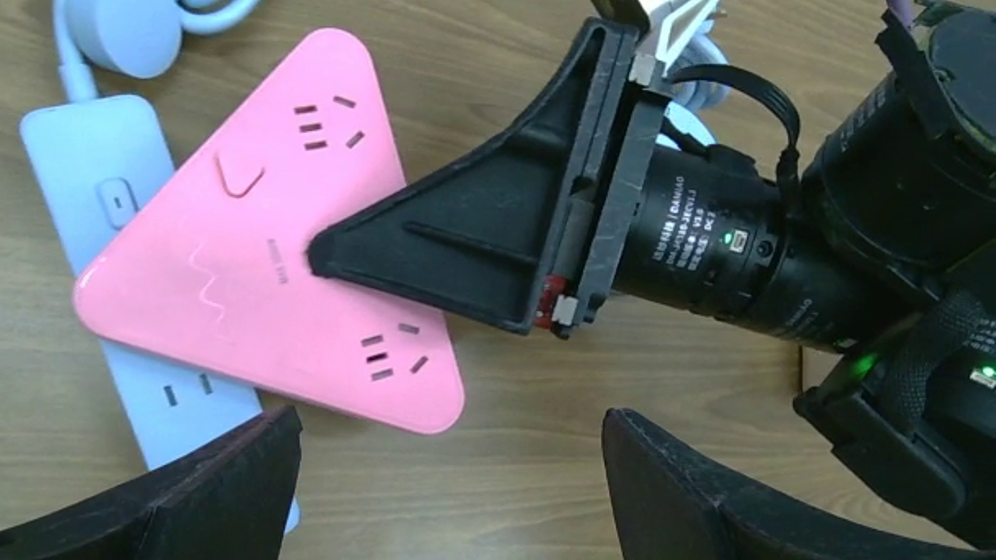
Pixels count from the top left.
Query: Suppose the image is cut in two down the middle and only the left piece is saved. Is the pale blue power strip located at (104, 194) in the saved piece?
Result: yes
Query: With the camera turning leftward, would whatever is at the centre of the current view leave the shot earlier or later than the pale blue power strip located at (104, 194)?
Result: earlier
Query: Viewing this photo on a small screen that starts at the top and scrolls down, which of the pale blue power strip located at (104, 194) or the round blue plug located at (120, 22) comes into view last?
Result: the pale blue power strip
